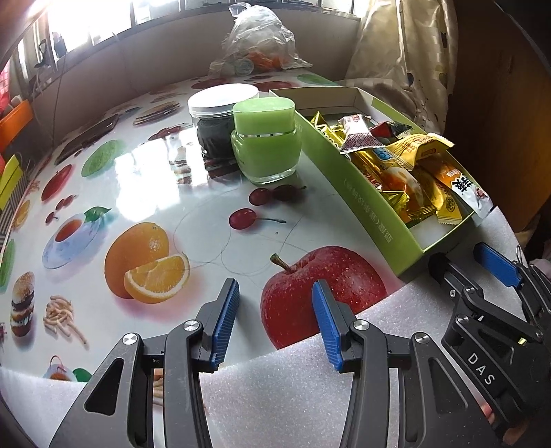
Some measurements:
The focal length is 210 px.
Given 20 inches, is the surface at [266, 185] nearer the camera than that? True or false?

true

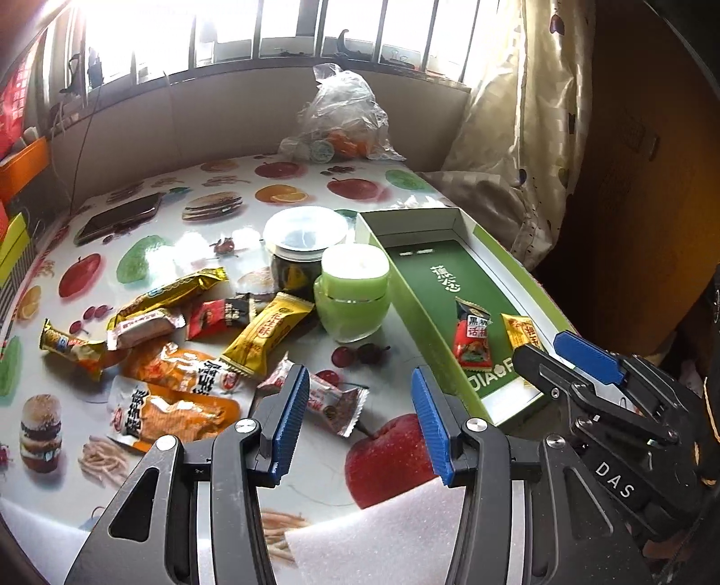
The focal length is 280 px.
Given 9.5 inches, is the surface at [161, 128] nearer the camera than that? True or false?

false

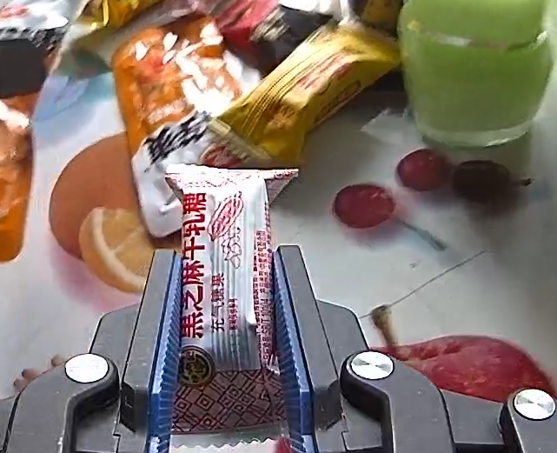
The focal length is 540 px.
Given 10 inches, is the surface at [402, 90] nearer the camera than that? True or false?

true

